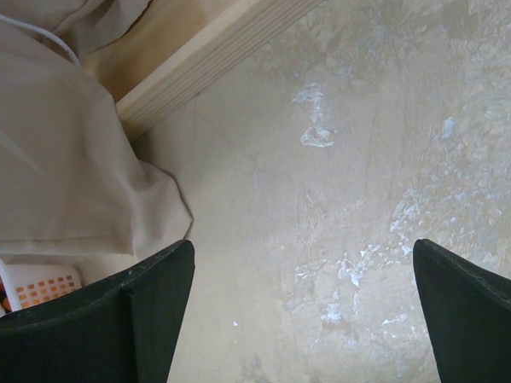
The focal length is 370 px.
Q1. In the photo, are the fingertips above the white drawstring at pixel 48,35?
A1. No.

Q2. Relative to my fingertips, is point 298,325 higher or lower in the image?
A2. Lower.

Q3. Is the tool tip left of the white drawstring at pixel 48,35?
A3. No

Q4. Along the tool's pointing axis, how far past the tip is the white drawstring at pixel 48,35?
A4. 29.9 cm.

